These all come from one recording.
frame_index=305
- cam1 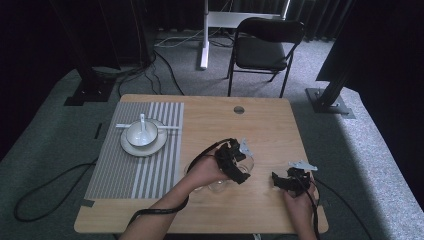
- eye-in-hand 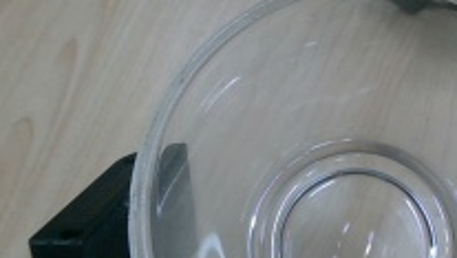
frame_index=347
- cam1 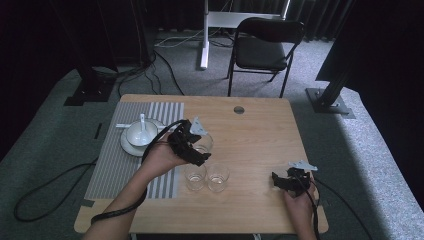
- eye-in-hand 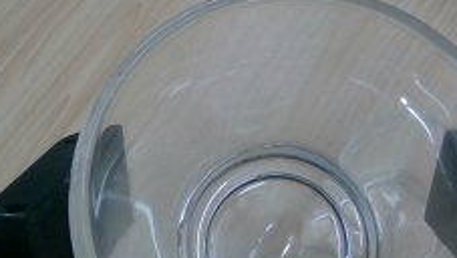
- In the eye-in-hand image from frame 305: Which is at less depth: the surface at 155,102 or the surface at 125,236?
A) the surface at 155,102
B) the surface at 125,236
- B
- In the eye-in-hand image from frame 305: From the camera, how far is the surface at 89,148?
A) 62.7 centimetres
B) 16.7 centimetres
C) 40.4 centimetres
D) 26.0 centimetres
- D
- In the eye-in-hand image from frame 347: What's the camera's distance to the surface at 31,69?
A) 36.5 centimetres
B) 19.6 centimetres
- A
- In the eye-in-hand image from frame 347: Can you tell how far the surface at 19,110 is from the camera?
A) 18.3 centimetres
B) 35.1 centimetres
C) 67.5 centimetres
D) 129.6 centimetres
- B
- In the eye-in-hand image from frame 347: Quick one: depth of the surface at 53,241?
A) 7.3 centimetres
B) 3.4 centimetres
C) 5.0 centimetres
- A
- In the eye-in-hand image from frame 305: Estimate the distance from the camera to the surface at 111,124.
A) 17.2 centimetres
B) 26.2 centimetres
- B
